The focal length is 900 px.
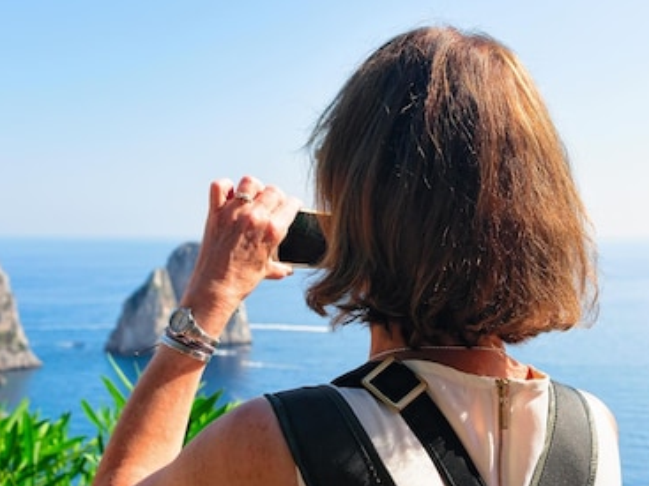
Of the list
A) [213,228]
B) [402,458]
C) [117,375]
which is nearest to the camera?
[402,458]

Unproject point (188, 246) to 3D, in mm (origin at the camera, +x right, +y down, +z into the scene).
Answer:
(-1746, 44, 11478)

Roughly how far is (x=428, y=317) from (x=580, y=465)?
6.3 inches

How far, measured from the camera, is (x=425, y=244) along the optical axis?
2.20ft

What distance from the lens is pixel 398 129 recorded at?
2.24 feet

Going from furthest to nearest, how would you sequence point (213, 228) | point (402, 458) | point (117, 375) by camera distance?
1. point (117, 375)
2. point (213, 228)
3. point (402, 458)

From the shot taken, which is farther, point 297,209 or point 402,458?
point 297,209

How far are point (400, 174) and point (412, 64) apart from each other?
93 mm

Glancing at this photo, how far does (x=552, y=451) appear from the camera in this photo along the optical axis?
0.68m

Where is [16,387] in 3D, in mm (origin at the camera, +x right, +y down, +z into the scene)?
(-10449, 4923, 30329)

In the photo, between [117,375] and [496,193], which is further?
[117,375]

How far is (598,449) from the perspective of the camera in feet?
2.35

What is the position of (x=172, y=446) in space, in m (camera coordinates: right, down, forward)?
(-0.11, 0.15, 0.68)

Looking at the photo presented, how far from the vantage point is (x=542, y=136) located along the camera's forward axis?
71 cm

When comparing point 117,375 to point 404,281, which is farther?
point 117,375

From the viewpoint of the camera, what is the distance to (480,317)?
69 centimetres

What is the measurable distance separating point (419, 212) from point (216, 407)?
0.99m

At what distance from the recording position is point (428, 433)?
62cm

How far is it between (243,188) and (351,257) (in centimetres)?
11

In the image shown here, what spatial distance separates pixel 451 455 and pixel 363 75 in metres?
0.30

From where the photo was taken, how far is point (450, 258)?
2.21ft

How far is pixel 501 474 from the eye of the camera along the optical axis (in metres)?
0.65

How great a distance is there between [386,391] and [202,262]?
0.18 metres
